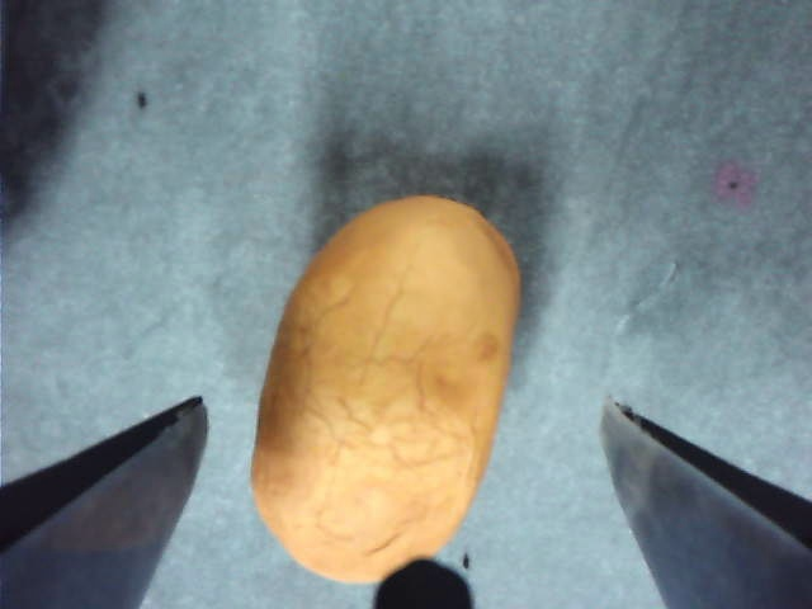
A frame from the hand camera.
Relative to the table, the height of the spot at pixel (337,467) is 5.7 cm.
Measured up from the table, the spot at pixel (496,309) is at 4.4 cm.
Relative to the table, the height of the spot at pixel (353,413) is 5.8 cm.
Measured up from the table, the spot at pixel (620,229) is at 0.0 cm.
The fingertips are 3.9 cm off the table.
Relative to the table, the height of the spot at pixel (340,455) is 5.7 cm.
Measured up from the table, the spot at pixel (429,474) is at 5.6 cm.
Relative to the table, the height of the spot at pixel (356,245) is 4.3 cm.
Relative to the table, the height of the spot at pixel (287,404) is 5.3 cm.
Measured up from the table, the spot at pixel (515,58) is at 0.0 cm.
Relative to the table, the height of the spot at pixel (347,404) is 5.8 cm.
